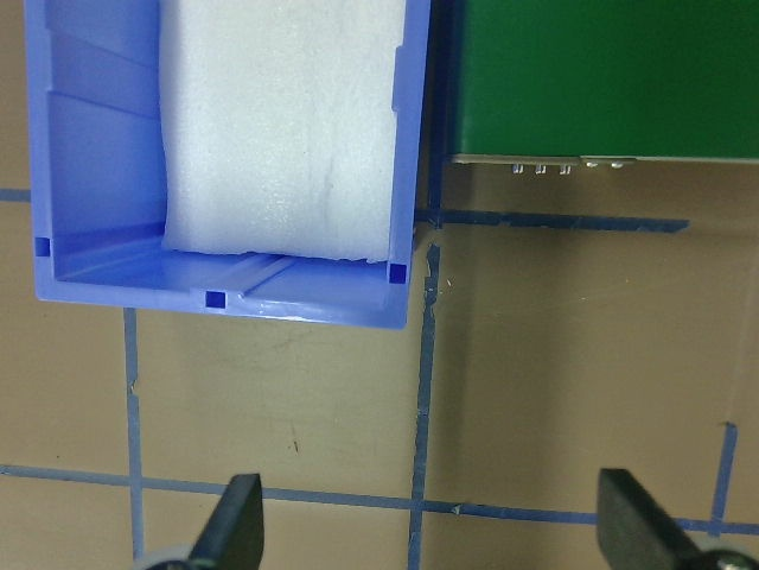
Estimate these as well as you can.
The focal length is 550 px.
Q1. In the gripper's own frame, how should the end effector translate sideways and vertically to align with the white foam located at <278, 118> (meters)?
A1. left 0.086m; up 0.151m

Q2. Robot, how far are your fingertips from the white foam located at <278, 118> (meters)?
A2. 0.298m

